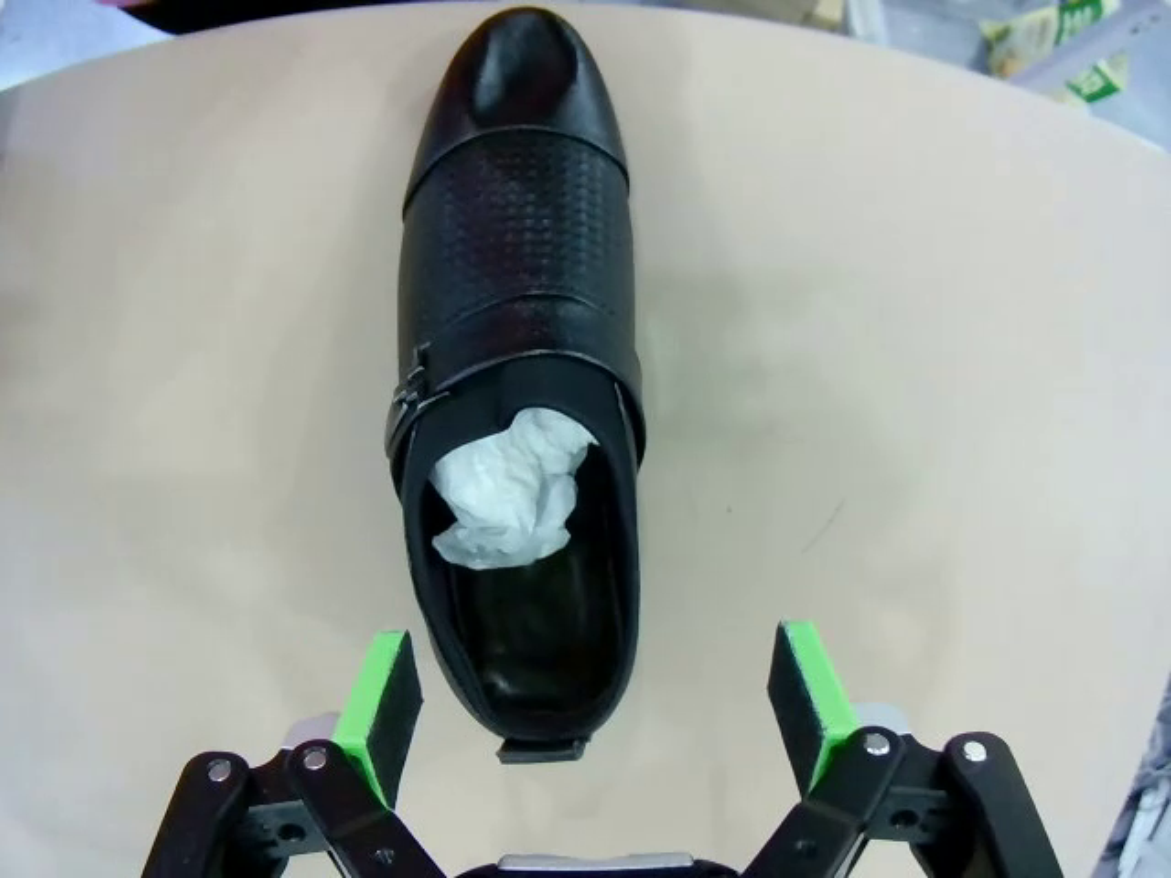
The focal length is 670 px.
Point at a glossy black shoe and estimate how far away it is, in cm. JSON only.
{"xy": [520, 366], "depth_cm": 17.7}
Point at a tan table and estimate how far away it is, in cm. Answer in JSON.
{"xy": [915, 366], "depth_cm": 27.1}
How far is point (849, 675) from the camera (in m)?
0.28
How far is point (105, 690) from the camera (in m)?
0.28
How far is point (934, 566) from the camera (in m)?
0.28
